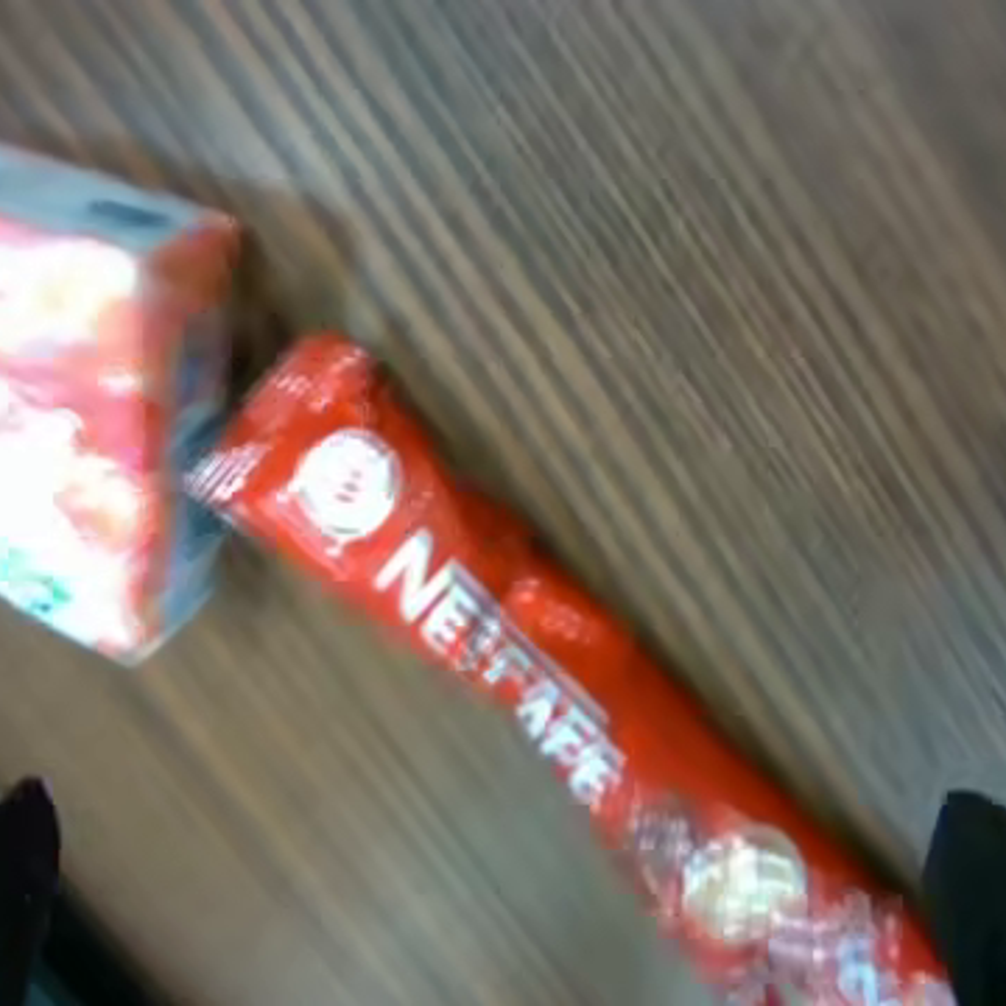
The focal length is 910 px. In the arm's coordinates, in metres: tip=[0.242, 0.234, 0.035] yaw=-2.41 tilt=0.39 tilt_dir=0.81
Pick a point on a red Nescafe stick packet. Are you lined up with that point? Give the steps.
Red Nescafe stick packet: pixel (529, 702)
Going straight down, the gripper lands at: (621, 595)
Error right in the image ≈ -0.010 m
Error up in the image ≈ -0.014 m
Image right, in the arm's axes = (cos(yaw), sin(yaw)) = (cos(-2.41), sin(-2.41)) = (-0.744, -0.668)
Image up, in the arm's axes = (-sin(yaw), cos(yaw)) = (0.668, -0.744)
Move = error right × image right + error up × image up = -0.010 × (-0.744, -0.668) + (-0.014) × (0.668, -0.744) = (-0.002, 0.017) m
Goal = tip + move = (0.242, 0.234) + (-0.002, 0.017) = (0.240, 0.251) m
Length of the move = √((-0.002)² + 0.017²) = 0.017 m
Lined up (within 0.02 m)? 0.017 < 0.02, so yes
